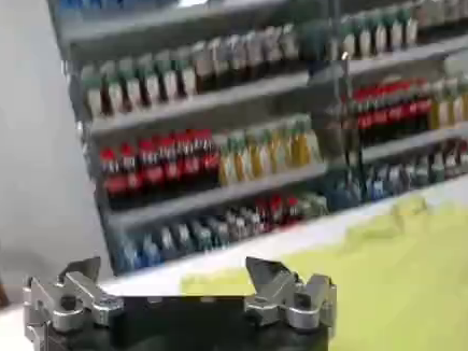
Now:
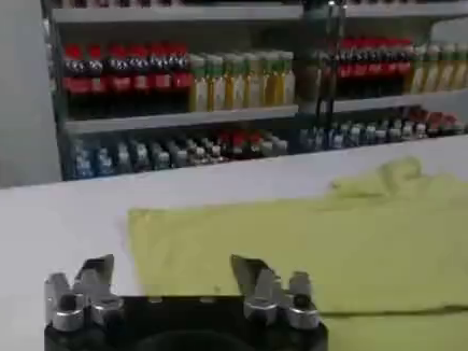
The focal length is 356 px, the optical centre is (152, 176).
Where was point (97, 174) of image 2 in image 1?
[146, 263]
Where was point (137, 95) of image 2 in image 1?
[170, 181]
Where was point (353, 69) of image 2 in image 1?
[373, 117]
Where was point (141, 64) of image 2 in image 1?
[169, 153]
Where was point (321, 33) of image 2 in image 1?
[331, 93]
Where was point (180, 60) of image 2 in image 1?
[204, 143]
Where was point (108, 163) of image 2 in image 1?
[153, 249]
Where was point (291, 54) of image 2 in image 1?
[307, 116]
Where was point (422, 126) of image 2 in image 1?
[466, 157]
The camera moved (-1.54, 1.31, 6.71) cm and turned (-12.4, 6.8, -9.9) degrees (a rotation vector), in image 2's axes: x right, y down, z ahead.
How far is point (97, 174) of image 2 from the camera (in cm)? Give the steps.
Same point in image 1: (146, 263)
Lens distortion: small
Without the rotation = (146, 263) rotated by (12.4, -6.8, 9.9) degrees = (96, 179)
Parallax in y = 179 - 174 = 5 px, too small to triangulate
Depth by eye ≈ 129.8 cm
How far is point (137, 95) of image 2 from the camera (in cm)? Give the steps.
Same point in image 1: (170, 181)
Lens distortion: small
Without the rotation = (170, 181) rotated by (12.4, -6.8, 9.9) degrees = (133, 103)
Parallax in y = 103 - 95 = 8 px, too small to triangulate
Depth by eye ≈ 125.7 cm
